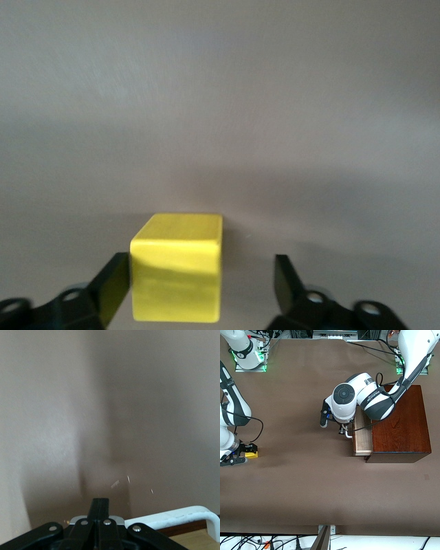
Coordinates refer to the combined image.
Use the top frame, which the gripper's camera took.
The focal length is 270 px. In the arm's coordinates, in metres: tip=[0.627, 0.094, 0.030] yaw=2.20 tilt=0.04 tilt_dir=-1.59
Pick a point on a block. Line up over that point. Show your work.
Block: pixel (178, 275)
Going straight down, the gripper lands at: (204, 262)
Offset right in the picture: about -0.013 m
Offset up in the picture: about 0.003 m
Picture right, in the arm's axes = (cos(yaw), sin(yaw)) = (cos(2.20), sin(2.20)) = (-0.589, 0.808)
Picture up, in the arm's axes = (-sin(yaw), cos(yaw)) = (-0.808, -0.589)
Move = offset right * picture right + offset up * picture up = -0.013 * (-0.589, 0.808) + 0.003 * (-0.808, -0.589) = (0.005, -0.012) m
New position = tip + move = (0.627, 0.094) + (0.005, -0.012) = (0.632, 0.082) m
Length of the move = sqrt(0.005^2 + (-0.012)^2) = 0.013 m
Lined up before the move (within 0.02 m)? 0.013 < 0.02, so yes
